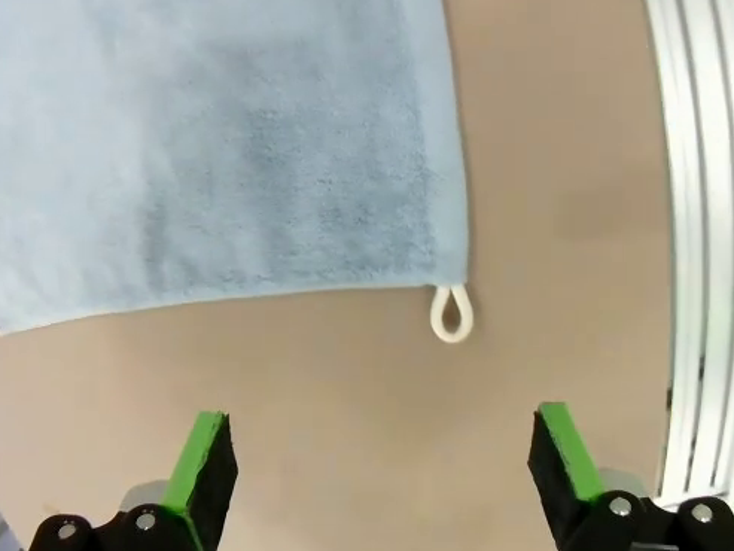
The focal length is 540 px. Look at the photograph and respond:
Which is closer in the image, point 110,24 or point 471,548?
point 110,24

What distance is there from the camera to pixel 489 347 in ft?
0.910

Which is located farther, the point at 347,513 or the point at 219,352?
the point at 347,513

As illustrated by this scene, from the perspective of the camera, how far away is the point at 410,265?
269mm

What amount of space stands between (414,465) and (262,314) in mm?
127

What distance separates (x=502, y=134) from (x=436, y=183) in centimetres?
3.9

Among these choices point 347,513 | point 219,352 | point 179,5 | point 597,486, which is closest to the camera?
point 597,486

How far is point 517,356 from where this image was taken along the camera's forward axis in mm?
276

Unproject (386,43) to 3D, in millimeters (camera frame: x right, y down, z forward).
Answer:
(9, -108, 237)

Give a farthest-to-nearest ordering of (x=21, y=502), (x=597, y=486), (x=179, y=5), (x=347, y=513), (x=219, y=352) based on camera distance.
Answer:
(x=21, y=502) → (x=347, y=513) → (x=219, y=352) → (x=179, y=5) → (x=597, y=486)

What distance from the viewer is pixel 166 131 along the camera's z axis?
0.883 feet

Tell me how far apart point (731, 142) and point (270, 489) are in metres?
0.421

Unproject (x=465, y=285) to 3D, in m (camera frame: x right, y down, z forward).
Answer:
(0.049, 0.005, 0.269)

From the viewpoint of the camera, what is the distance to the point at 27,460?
0.387m

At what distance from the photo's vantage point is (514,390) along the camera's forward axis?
0.283m

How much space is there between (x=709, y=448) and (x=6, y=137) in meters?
0.626

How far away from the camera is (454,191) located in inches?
9.99

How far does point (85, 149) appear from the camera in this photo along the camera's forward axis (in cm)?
28.1

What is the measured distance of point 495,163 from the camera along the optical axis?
0.810ft

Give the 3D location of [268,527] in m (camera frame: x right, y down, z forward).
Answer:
(-0.070, 0.178, 0.350)

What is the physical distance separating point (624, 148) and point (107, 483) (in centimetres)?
41.9

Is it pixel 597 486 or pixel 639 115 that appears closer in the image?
pixel 597 486

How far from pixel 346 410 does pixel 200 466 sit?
198 mm
